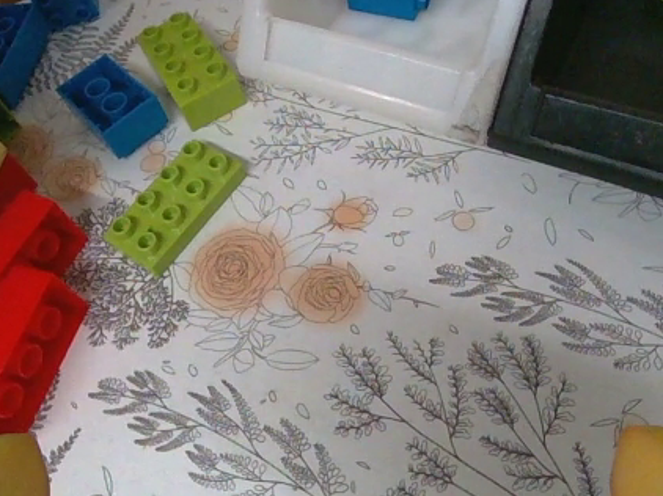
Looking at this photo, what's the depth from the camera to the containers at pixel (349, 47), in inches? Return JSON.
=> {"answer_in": 10.1}
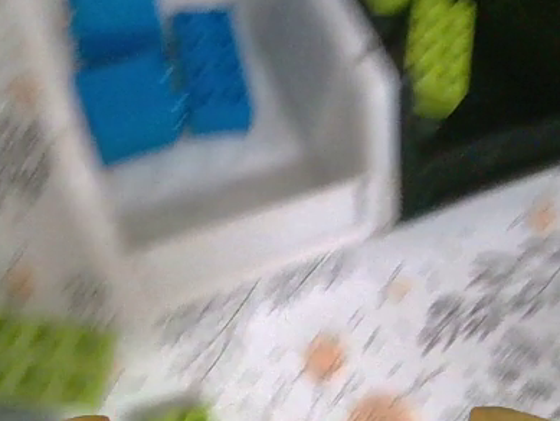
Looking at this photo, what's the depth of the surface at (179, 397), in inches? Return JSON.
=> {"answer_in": 9.0}
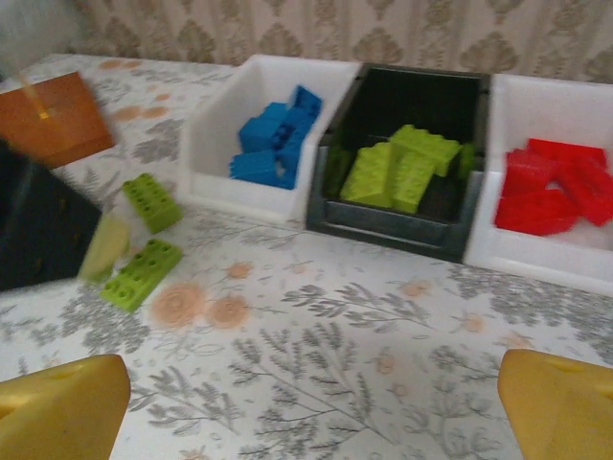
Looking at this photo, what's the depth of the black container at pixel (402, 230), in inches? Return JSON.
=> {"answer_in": 10.8}
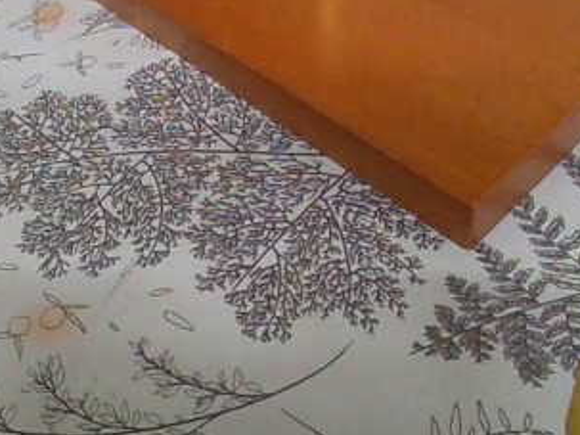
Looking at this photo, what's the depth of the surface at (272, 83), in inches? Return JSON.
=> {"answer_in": 8.1}
